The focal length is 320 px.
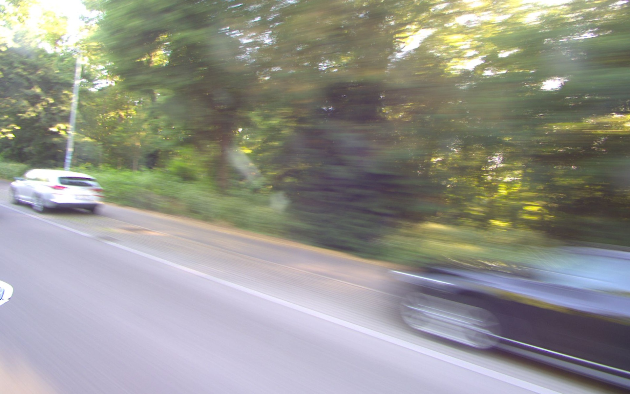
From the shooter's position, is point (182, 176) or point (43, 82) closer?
point (182, 176)

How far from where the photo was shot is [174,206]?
15240 millimetres

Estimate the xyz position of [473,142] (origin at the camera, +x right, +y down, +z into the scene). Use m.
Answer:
(3.41, -1.32, 7.04)

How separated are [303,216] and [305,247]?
1605mm

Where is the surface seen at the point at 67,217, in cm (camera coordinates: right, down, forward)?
(-831, 38, 1082)

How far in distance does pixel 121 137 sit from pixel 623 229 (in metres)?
31.1

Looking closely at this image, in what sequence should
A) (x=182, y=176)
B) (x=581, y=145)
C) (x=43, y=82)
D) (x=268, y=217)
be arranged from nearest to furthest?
(x=581, y=145) → (x=268, y=217) → (x=182, y=176) → (x=43, y=82)

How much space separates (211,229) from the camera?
38.3ft

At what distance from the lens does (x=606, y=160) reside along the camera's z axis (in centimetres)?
648

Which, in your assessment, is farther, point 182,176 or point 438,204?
point 182,176

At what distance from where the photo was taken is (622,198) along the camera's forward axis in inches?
305

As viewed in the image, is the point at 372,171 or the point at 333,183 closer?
the point at 372,171

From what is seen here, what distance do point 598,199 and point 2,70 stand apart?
3013 cm

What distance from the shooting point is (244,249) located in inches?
348

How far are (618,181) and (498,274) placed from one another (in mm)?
5238

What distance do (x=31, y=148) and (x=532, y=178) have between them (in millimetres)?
35258

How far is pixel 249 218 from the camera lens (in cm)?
1222

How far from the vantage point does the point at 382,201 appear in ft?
30.3

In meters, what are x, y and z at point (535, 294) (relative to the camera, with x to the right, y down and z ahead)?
(2.46, 0.95, 3.64)

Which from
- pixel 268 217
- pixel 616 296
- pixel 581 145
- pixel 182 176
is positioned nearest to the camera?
pixel 616 296

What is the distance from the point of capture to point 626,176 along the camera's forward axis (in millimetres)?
6731

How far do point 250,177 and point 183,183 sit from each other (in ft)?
49.6

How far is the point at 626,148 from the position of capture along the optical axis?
6.61 metres
